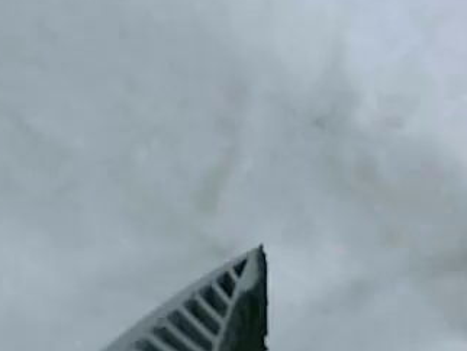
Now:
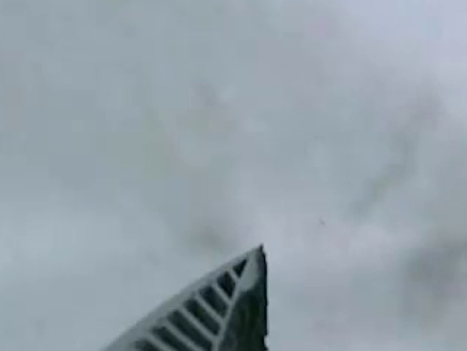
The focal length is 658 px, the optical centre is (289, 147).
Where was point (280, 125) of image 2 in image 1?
[107, 134]
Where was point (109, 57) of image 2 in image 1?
out of view
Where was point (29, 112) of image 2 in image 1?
out of view
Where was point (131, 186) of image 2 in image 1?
out of view
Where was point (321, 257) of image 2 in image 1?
[187, 254]
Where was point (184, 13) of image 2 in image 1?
out of view
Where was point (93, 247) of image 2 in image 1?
out of view
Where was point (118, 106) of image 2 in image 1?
out of view
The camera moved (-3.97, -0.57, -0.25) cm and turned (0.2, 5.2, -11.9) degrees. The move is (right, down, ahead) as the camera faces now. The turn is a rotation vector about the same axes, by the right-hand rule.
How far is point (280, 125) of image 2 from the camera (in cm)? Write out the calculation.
In image 1: (107, 134)
Lens distortion: small
Without the rotation = (107, 134) rotated by (-0.2, -5.2, 11.9) degrees = (48, 91)
Shift in x = 48 - 280 = -232 px
Pixels from centre = 48 - 289 = -241 px
Depth = (focal length · move right - pixels from centre · move ahead) / shift = (658 · (-3.97) - (-241) · (-0.25)) / (-232) = (-2612.26 - 60.25) / (-232) = -2672.51 / (-232) = 11.5 cm
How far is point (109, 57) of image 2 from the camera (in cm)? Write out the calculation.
In image 1: out of view, so can't triangulate
Estimated depth ≈ 11.2 cm
